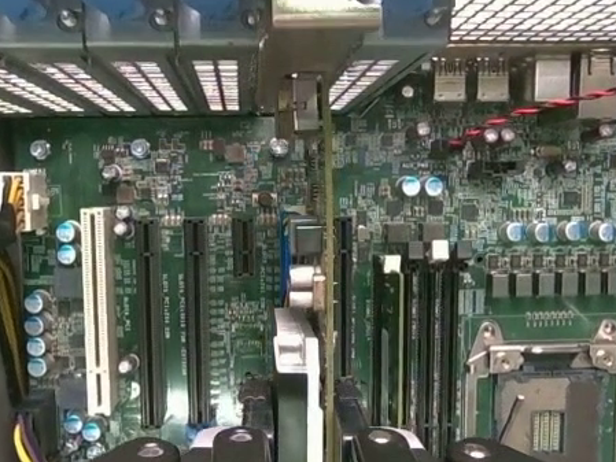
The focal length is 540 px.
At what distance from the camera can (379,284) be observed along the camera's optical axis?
0.23 metres

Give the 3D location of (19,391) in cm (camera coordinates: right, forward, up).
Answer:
(-12.2, 21.8, -6.8)

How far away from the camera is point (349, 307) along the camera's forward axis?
23.5 centimetres

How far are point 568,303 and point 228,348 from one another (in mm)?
153

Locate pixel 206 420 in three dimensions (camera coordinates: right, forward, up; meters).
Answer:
(-0.044, 0.232, -0.083)

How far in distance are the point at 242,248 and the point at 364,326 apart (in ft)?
0.21

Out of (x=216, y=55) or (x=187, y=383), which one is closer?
(x=216, y=55)

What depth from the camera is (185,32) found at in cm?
11.8

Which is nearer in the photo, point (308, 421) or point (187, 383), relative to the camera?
point (308, 421)

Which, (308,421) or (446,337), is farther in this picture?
(446,337)

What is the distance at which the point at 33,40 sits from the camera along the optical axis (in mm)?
114

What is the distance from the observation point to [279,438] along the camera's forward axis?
0.425 feet

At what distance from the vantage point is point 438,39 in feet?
0.41

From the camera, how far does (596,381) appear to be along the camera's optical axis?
0.825 ft

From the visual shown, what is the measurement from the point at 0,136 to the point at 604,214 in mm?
263

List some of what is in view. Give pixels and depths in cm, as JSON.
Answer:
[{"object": "gpu", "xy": [297, 406], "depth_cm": 13.1}, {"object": "motherboard", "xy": [202, 172], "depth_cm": 22.7}]

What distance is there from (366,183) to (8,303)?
0.16 meters

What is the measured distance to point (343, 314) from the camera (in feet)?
0.78
